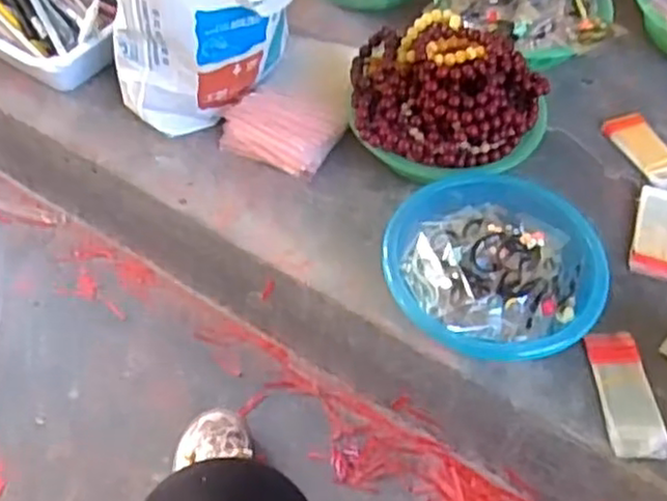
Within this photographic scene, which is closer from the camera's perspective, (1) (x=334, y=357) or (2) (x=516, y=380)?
(2) (x=516, y=380)

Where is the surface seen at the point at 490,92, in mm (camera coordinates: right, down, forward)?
(176, -177, 827)

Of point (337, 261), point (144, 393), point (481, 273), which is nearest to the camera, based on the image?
point (481, 273)

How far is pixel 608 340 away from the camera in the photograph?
78.2 centimetres

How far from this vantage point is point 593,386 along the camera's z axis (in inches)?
29.84

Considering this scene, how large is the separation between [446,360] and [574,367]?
13.6 cm

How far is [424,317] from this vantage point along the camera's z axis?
728 millimetres

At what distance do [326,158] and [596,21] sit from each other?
425mm

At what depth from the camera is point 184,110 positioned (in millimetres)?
926

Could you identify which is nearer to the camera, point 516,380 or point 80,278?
point 516,380

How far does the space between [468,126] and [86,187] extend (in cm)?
52.4

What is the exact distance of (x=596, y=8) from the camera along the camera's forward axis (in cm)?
101.4

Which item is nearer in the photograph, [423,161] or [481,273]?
[481,273]

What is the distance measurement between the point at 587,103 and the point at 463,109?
0.962ft

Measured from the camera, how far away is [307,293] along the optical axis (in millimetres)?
830

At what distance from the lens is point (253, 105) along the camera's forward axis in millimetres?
907

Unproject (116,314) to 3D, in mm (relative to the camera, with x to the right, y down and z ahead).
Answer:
(-306, 91, 1007)

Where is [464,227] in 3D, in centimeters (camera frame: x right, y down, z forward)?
(14.2, -2.5, 79.4)

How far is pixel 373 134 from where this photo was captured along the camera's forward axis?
0.846m

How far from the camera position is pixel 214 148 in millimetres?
939

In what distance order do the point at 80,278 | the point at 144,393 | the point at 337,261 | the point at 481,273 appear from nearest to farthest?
the point at 481,273 → the point at 337,261 → the point at 144,393 → the point at 80,278

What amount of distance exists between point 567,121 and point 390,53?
278 mm

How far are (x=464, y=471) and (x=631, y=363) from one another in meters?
0.246
